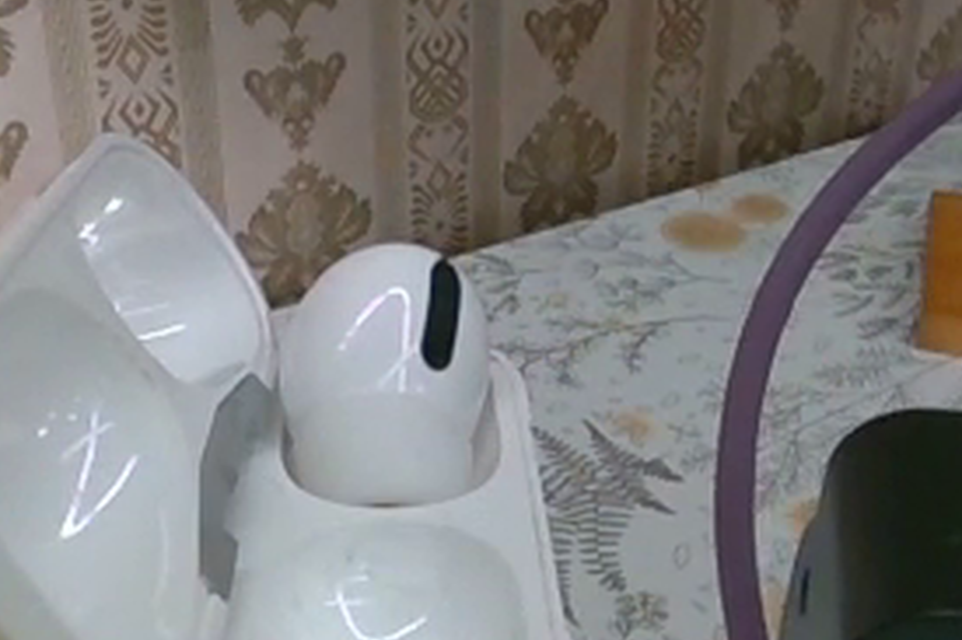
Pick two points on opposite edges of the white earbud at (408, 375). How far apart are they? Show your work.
True size ≈ 1.4 cm
Edges: (281, 375), (487, 375)
Size in the image = 487 - 281 = 206 px
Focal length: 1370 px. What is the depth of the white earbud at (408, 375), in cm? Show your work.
Depth = focal length · true size / size in the image = 1370 · 1.4 / 206 = 9.3 cm
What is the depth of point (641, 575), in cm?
45.7
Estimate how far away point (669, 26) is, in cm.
67.6
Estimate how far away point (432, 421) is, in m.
0.090
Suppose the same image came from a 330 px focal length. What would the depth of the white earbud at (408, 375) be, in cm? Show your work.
Depth = focal length · true size / size in the image = 330 · 1.4 / 206 = 2.2 cm
